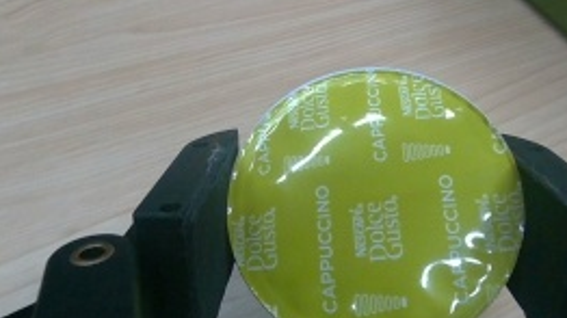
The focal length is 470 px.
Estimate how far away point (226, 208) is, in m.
0.084
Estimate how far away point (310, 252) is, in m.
0.073
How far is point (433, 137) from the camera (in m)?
0.078
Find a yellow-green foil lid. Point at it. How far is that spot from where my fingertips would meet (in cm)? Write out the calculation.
Where the fingertips would meet: pixel (358, 185), depth: about 11.4 cm
Yellow-green foil lid: pixel (377, 189), depth: about 7.5 cm
Forward = object depth - fingertip depth = 7.5 - 11.4 = -3.9 cm
Right of the fingertips: about 0.0 cm
Down from the fingertips: about -0.2 cm
Total distance = sqrt(forward^2 + right^2 + down^2) = sqrt((-3.9)^2 + 0.0^2 + (-0.2)^2) = 3.9 cm
